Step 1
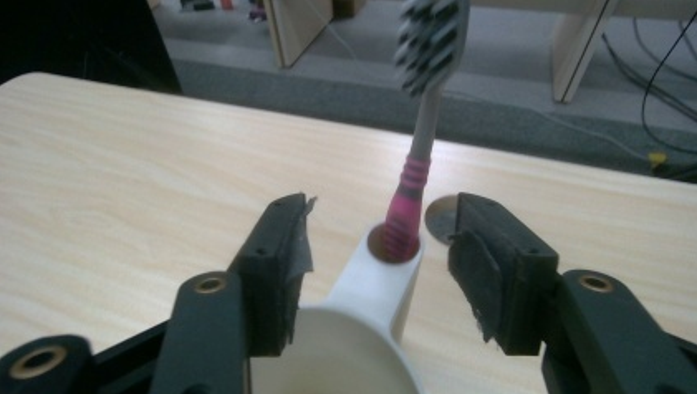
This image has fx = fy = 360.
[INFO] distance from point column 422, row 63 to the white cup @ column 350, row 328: 8.2cm.
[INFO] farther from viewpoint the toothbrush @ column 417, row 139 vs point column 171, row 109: Point column 171, row 109.
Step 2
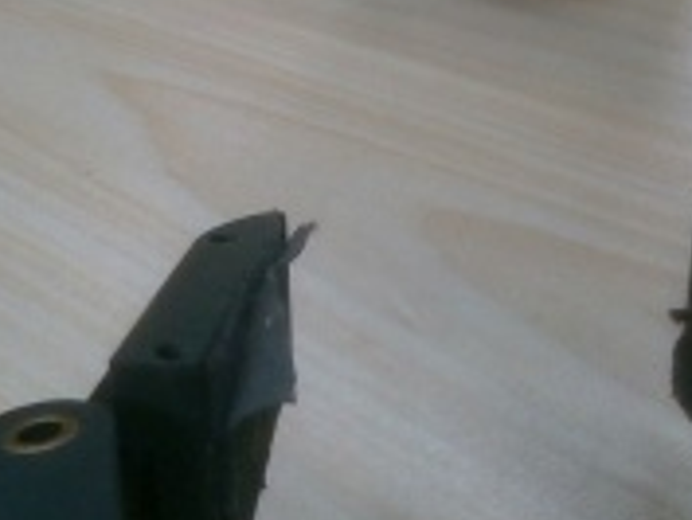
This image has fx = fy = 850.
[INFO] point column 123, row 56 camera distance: 19.9cm.
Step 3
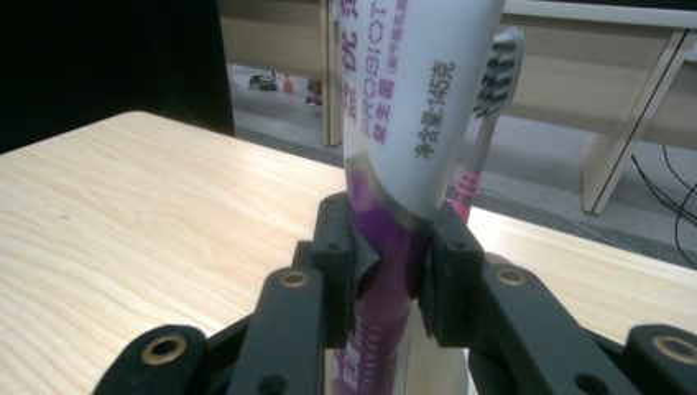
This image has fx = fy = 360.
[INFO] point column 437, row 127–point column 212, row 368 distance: 5.8cm.
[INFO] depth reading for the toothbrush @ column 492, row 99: 12.8cm.
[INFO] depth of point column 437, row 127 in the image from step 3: 6.4cm.
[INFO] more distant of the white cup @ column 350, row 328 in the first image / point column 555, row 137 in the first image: Point column 555, row 137 in the first image.
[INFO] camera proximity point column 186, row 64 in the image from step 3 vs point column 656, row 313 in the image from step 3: Point column 656, row 313 in the image from step 3.
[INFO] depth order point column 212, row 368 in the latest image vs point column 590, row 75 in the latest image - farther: Point column 590, row 75 in the latest image.
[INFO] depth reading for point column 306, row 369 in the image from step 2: 14.5cm.
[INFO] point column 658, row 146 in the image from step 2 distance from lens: 15.4cm.
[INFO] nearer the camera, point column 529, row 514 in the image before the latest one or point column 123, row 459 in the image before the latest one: Point column 123, row 459 in the image before the latest one.
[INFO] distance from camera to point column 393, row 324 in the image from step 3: 9.1cm.
